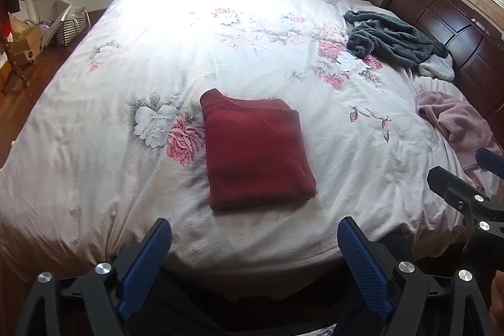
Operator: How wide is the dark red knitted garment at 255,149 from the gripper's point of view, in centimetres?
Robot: 23.1 cm, roughly.
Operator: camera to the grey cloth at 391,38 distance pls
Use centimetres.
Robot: I'd estimate 91.5 cm.
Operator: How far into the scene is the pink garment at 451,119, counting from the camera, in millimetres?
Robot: The depth is 668 mm.
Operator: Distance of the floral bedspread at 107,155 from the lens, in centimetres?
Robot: 46.9 cm.
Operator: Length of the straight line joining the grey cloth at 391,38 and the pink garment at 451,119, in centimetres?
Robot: Somewhere around 51.7 cm.
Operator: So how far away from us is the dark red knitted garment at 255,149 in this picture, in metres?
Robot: 0.516 m, roughly.
